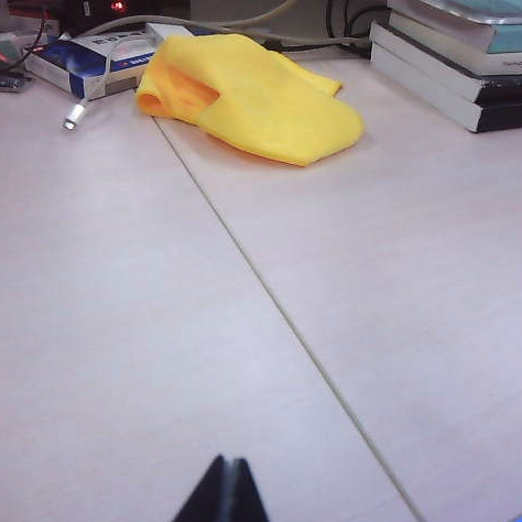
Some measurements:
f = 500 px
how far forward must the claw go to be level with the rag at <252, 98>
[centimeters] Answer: 39.6
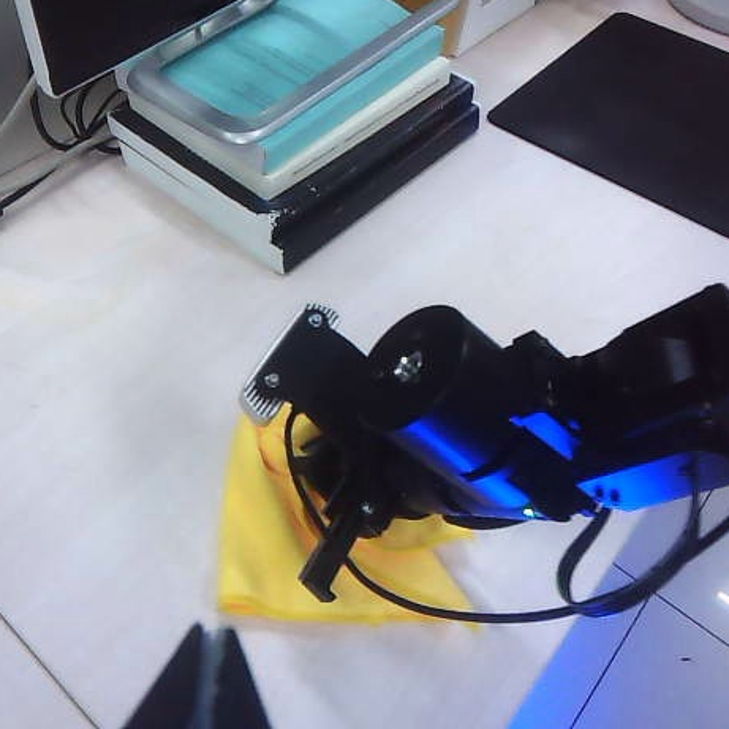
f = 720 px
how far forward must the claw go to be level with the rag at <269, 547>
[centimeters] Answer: 26.9
